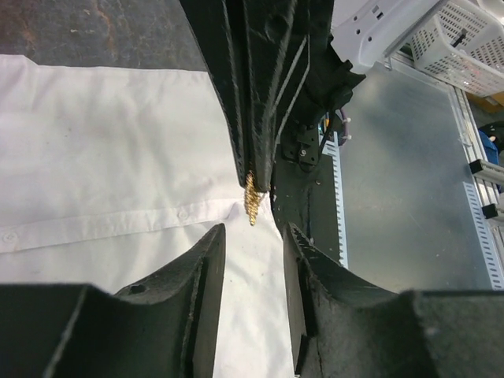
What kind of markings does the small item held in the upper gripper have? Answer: Dark spots or patches on gold
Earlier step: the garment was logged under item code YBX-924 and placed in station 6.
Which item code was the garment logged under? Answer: YBX-924
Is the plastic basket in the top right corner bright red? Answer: No, it's white.
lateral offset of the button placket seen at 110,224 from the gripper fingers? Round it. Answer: 17 cm left
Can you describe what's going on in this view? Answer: A black gripper at the top holds a small gold-coloured item over a pale piece of fabric, while two more black gripper fingers reach in from the bottom edge. To the right there is a smooth grey surface, with a basket in the far corner.
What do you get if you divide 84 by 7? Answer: 12
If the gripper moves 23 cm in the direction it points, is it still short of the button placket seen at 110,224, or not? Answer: Nope
